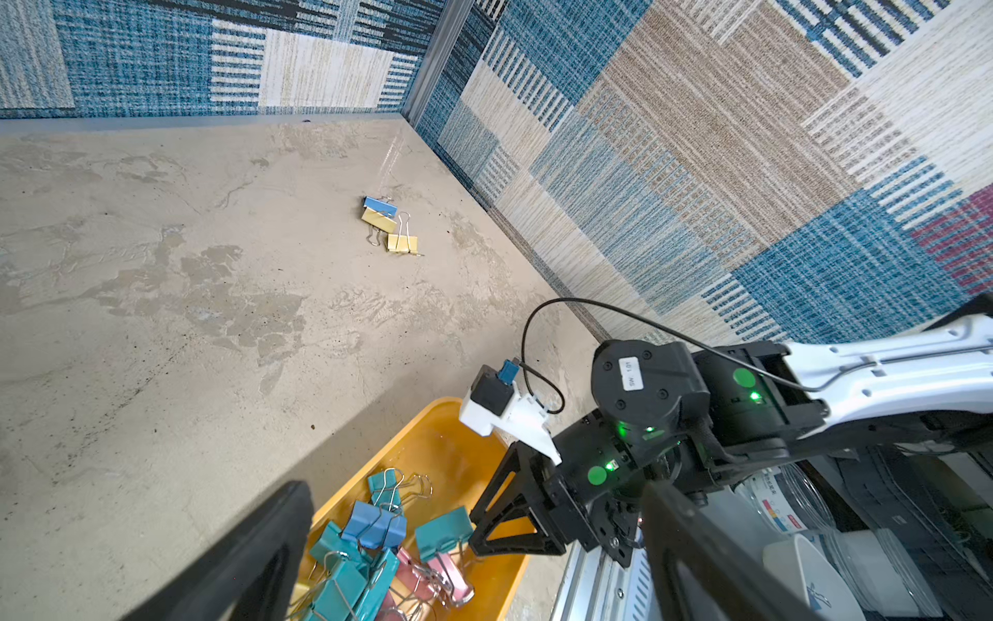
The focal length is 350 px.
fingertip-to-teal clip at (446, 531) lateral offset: left 31 mm
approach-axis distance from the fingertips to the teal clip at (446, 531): 130 mm
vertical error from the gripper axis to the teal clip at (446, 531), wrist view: down 229 mm
